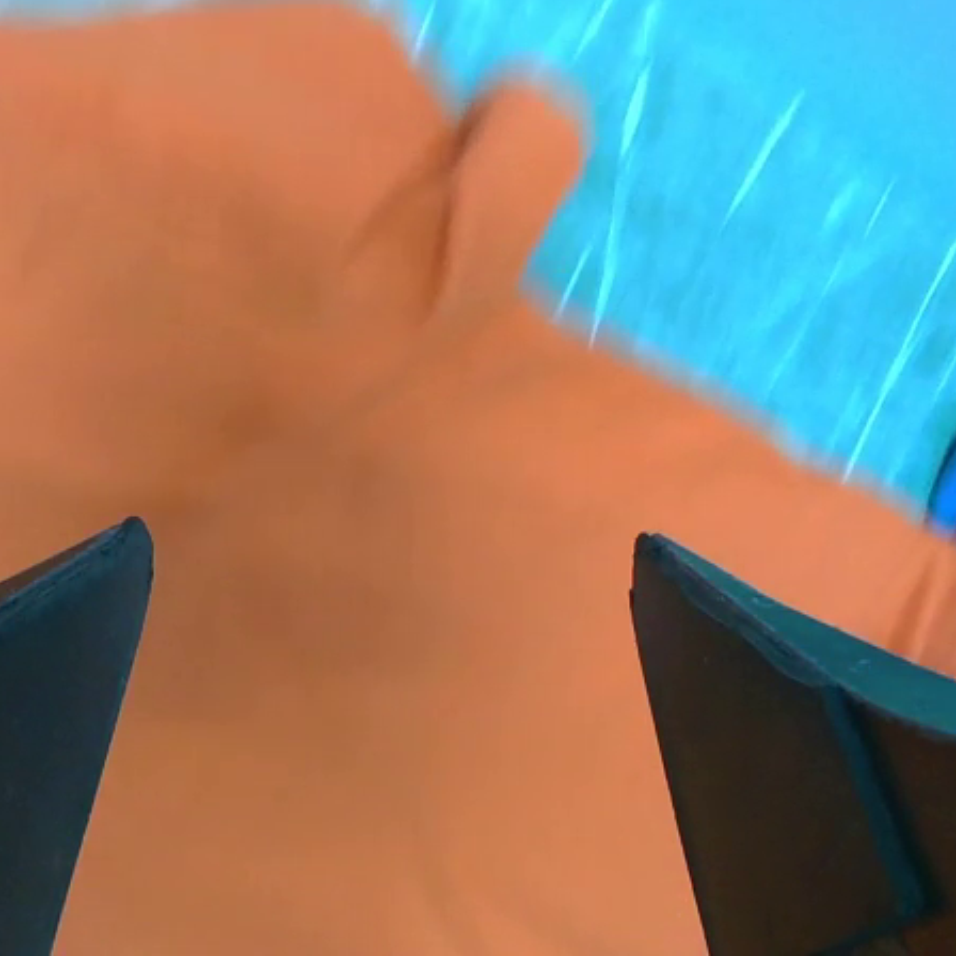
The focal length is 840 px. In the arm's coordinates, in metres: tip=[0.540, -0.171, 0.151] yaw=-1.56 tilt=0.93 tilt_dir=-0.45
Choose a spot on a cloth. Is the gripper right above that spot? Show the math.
Cloth: pixel (176, 267)
Spot straight below the gripper: (189, 474)
Gap right in the image ≈ -0.004 m
Gap up in the image ≈ 0.063 m
Image right, in the arm's axes = (cos(yaw), sin(yaw)) = (cos(-1.56), sin(-1.56)) = (0.011, -1.000)
Image up, in the arm's axes = (-sin(yaw), cos(yaw)) = (1.000, 0.011)
Move = gap right × image right + gap up × image up = -0.004 × (0.011, -1.000) + 0.063 × (1.000, 0.011) = (0.063, 0.005) m
Goal = tip + move = (0.540, -0.171) + (0.063, 0.005) = (0.603, -0.166) m
Distance to move = √(0.063² + 0.005²) = 0.063 m
Lined up (within 0.02 m)? 0.063 ≥ 0.02, so no
